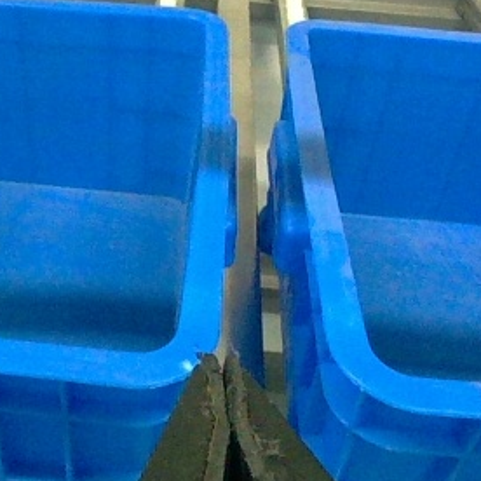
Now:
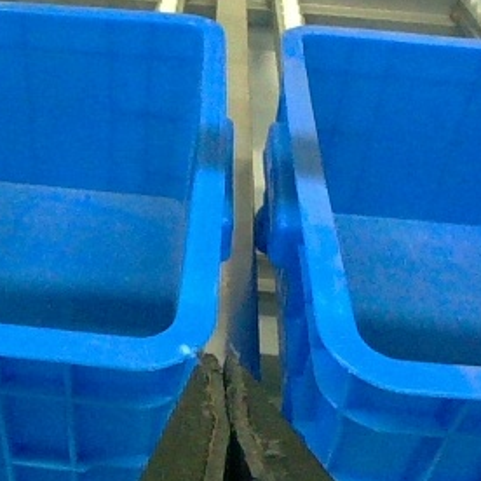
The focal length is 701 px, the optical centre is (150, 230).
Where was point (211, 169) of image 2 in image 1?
[214, 171]
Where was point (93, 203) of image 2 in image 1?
[92, 202]
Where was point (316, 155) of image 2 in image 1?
[323, 156]
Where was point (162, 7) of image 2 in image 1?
[163, 1]
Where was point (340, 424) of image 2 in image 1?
[350, 441]
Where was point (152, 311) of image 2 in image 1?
[152, 319]
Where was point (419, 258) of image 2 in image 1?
[426, 259]
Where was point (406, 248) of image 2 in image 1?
[413, 249]
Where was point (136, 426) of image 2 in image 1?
[135, 443]
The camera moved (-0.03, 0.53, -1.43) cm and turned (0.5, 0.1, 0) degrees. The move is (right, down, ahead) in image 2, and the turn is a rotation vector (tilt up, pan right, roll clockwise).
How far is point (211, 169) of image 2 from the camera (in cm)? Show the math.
In image 1: (214, 171)
Lens distortion: small
With the camera's turn undone = (214, 171) rotated by (-0.5, -0.1, 0) degrees = (213, 177)
Parallax in y = 177 - 169 = 8 px, too small to triangulate
Depth ≈ 34.8 cm
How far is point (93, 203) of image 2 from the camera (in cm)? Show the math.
In image 1: (92, 202)
Lens distortion: small
With the camera's turn undone = (92, 202) rotated by (-0.5, -0.1, 0) degrees = (91, 208)
Parallax in y = 208 - 203 = 5 px, too small to triangulate
Depth ≈ 57.9 cm
